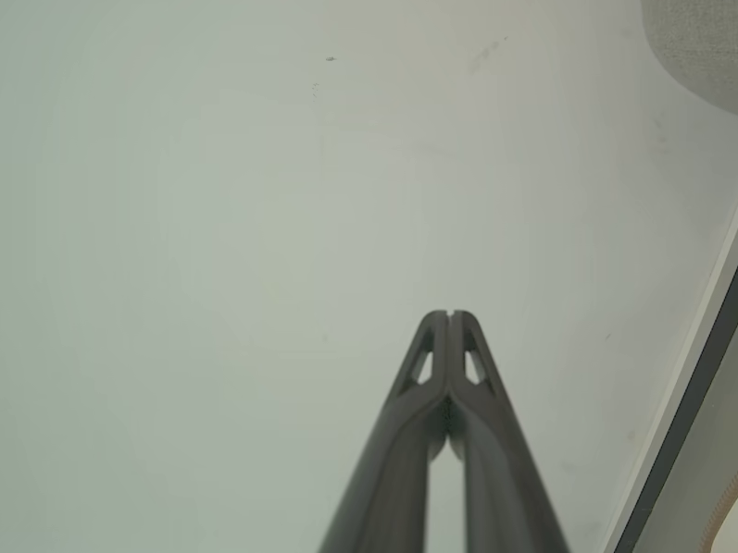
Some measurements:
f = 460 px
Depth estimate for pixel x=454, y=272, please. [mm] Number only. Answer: 590
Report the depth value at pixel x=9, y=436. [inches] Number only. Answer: 30.5
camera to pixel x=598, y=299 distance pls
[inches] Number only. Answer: 22.9
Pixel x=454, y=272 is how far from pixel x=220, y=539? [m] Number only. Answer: 0.673
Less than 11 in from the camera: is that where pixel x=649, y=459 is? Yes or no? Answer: No.
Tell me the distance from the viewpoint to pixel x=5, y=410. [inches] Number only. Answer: 29.6
